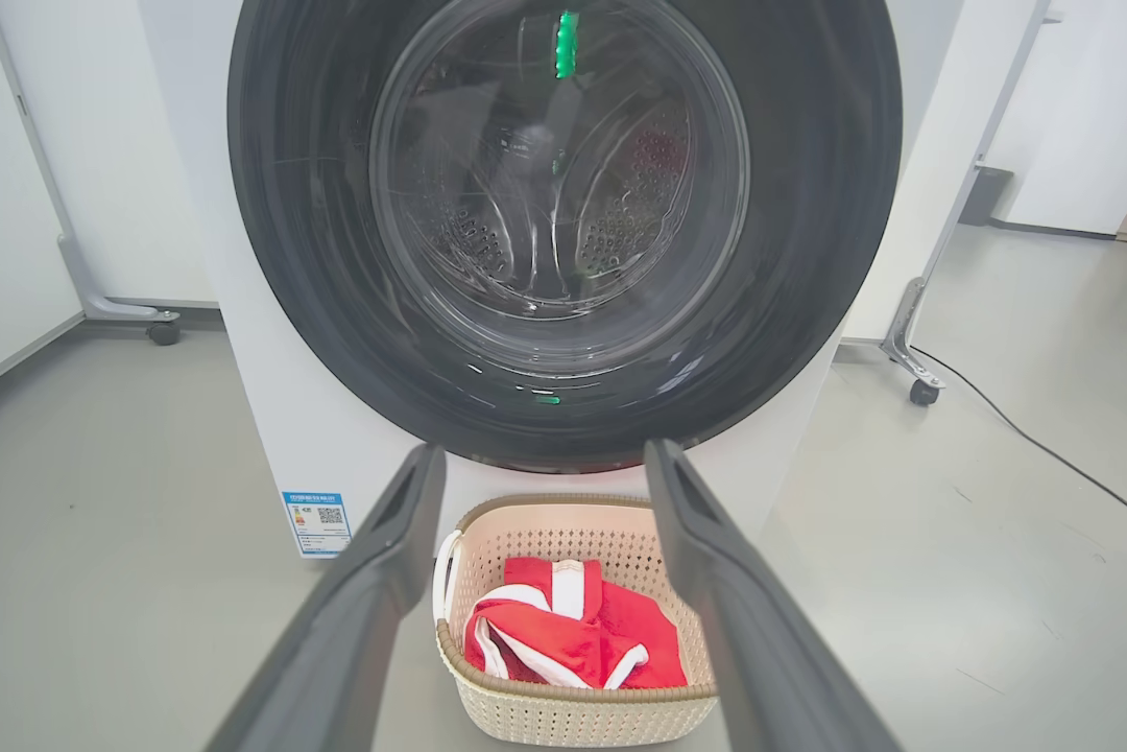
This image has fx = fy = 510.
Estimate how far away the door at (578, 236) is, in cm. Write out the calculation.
Physical size ≈ 46.7 cm
Edge pixels: (248, 236), (881, 236)
Size in pixels = 881 - 248 = 633 px
Depth = focal length * physical size / size in pixels = 510 * 46.7 / 633 = 37.6 cm
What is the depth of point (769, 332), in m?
0.417
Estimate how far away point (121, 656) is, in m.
0.435
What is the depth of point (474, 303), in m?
0.462
